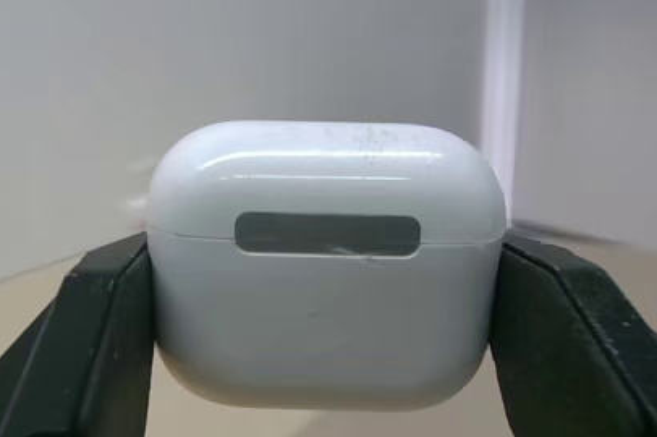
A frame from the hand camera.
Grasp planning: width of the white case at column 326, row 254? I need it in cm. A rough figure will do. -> 5
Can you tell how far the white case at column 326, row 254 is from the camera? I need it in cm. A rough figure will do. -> 8
